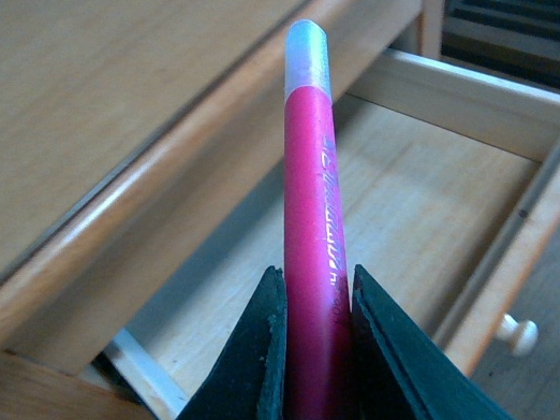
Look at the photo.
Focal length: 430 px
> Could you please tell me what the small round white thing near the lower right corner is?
A drawer knob
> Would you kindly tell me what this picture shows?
The picture shows a pink, pen-like object held between two dark gripper fingers, with a pulled-out wooden drawer behind it.
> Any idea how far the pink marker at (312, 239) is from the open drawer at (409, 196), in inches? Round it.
The distance is about 12 inches.
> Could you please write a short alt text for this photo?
A gripper holds a bright pink marker above an open, empty wooden drawer.
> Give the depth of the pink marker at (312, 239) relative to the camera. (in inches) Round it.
That's 4 inches.
